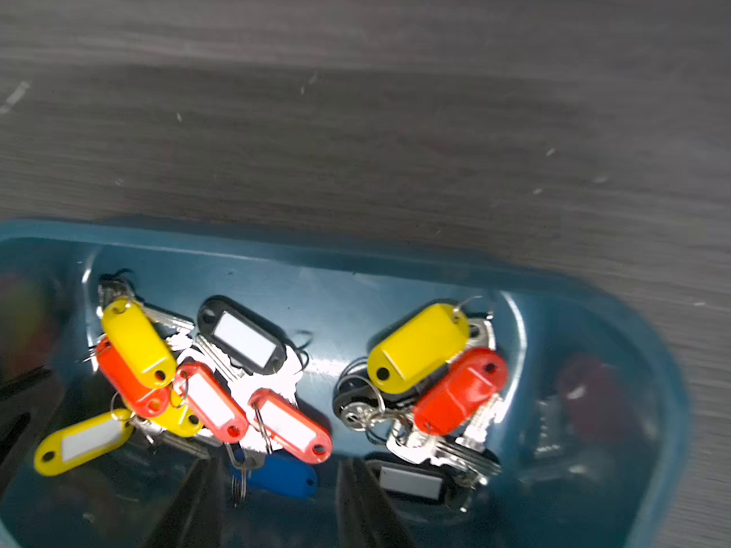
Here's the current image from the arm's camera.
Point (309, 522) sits 196 mm from the camera.
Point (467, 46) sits 148 mm from the camera.
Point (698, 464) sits 207 mm from the camera.
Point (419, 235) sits 171 mm from the camera.
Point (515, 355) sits 186 mm from the camera.
